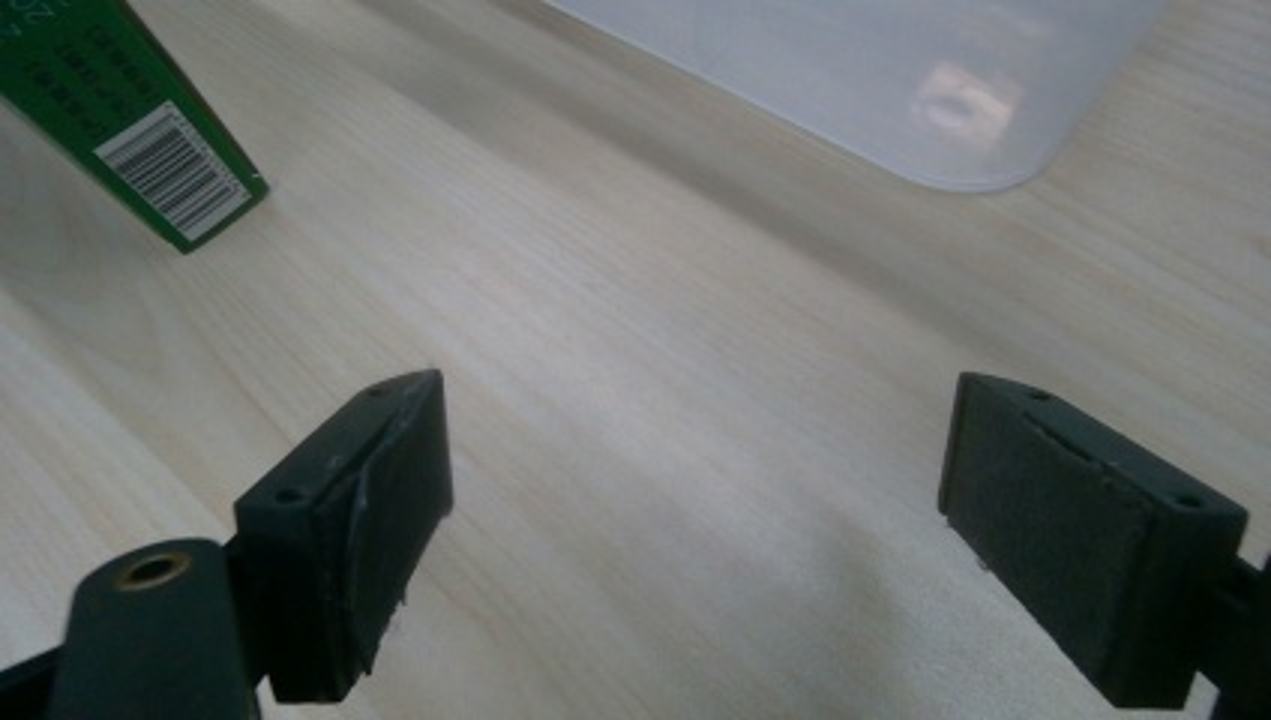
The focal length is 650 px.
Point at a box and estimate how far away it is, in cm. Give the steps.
Location: (94, 82)
Edges: (69, 152), (174, 63)
Size in the image = √((174 − 69)² + (152 − 63)²) = 138 px
Actual size ≈ 2.8 cm
Distance from the camera = focal length × actual size ÷ size in the image = 650 × 2.8 ÷ 138 = 13.2 cm
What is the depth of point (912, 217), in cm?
16.3
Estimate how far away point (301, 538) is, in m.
0.06
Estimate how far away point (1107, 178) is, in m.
0.17
